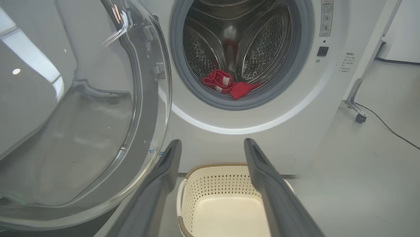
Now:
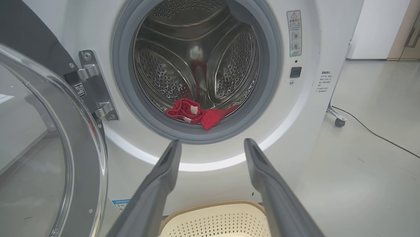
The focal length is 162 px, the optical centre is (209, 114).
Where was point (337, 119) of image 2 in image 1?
[358, 115]
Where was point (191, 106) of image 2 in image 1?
[224, 77]
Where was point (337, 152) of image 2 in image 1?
[353, 145]
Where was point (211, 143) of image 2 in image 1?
[238, 109]
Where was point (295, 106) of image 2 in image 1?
[318, 83]
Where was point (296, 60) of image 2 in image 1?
[324, 40]
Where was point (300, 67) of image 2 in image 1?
[327, 47]
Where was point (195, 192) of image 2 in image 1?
[217, 153]
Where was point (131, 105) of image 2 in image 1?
[177, 67]
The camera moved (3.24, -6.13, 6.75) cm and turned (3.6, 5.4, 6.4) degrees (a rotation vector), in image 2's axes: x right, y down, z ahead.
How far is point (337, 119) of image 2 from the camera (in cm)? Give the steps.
In image 1: (358, 115)
Lens distortion: too large to triangulate
Depth by eye ≈ 96.9 cm
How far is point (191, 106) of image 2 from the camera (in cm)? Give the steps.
In image 1: (224, 77)
Lens distortion: small
Corrected for the turn = (224, 77) rotated by (-3.6, -5.4, -6.4) degrees = (205, 87)
Parallax in y = 87 - 106 = -19 px
Pixels from centre = 87 - 114 = -27 px
Depth = (focal length * move down - pixels from centre * move ahead) / parallax = (162 * (-6.13) - (-27) * 6.75) / (-19) = (-993.06 - (-182.25)) / (-19) = -810.81 / (-19) = 42.7 cm
